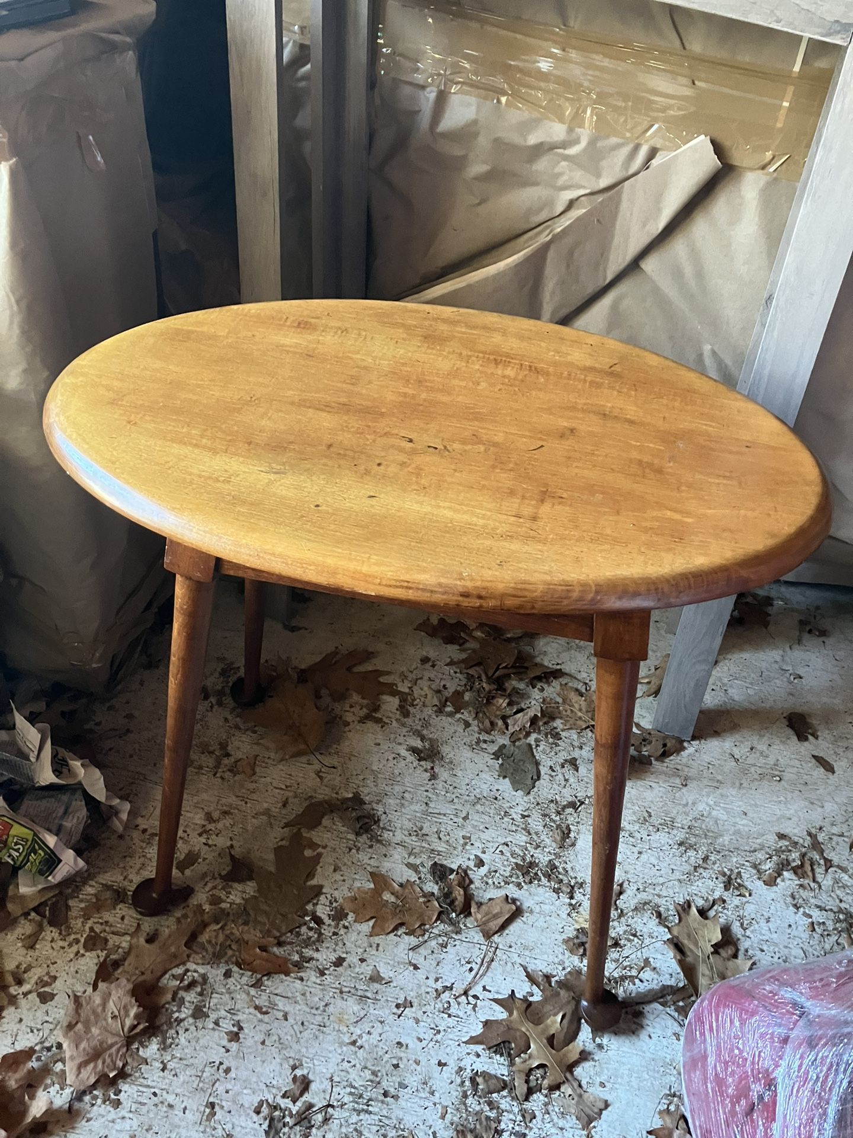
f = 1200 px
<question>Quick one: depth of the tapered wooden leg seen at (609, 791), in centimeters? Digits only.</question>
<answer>123.7</answer>
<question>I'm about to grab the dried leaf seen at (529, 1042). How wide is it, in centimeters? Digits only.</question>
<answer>12.0</answer>
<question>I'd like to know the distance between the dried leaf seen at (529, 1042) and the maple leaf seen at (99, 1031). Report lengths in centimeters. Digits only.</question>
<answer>49.5</answer>
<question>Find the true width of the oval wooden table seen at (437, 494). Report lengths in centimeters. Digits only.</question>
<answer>75.4</answer>
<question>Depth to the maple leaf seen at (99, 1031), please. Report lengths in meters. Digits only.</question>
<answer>1.377</answer>
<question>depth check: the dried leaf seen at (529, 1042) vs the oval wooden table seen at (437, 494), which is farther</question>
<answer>dried leaf</answer>
